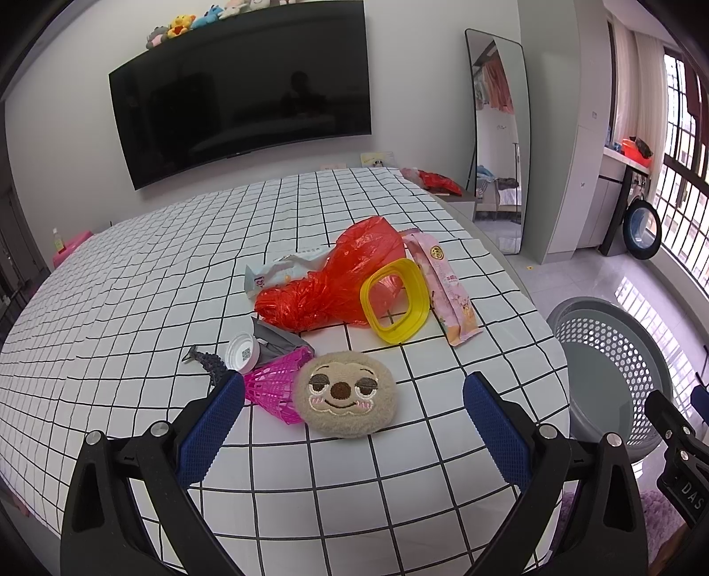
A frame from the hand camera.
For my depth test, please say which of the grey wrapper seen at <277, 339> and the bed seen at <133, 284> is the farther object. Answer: The bed is further away.
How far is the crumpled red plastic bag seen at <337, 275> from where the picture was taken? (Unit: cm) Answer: It's 24.6 centimeters away.
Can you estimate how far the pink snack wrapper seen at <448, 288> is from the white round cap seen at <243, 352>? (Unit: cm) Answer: I get 20.7 centimeters.
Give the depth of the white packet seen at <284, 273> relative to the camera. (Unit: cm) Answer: Around 27.2 centimeters.
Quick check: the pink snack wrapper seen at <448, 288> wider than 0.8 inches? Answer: Yes
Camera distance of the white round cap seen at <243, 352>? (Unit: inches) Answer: Depth: 9.6 inches.
